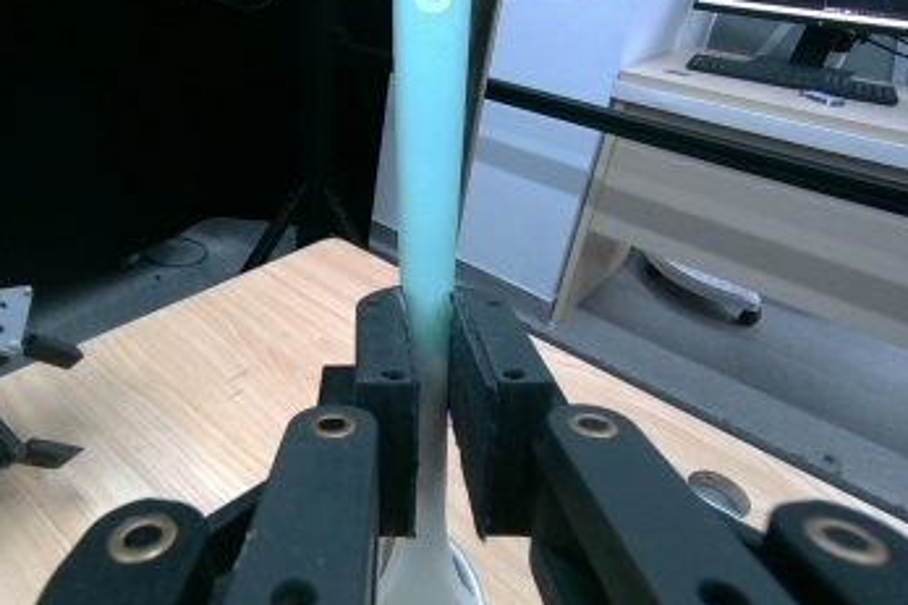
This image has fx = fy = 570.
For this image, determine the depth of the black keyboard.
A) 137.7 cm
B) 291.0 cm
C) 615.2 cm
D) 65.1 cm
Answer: A) 137.7 cm
